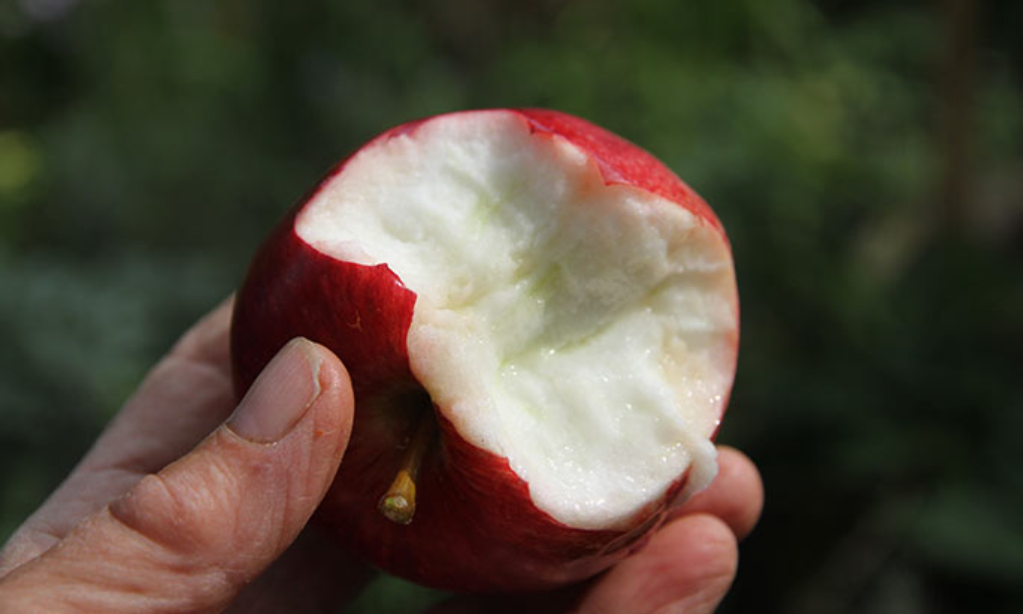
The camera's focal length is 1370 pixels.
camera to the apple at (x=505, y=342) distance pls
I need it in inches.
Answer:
Close to 7.9 inches.
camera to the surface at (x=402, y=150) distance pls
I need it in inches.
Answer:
Close to 8.1 inches.
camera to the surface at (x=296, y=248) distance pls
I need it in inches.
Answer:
Close to 7.5 inches.
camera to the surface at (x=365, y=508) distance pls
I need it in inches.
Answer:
Close to 7.8 inches.
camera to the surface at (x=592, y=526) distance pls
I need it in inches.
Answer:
Close to 7.5 inches.
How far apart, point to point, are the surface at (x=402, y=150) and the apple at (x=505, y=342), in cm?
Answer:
About 3.3 centimetres apart.
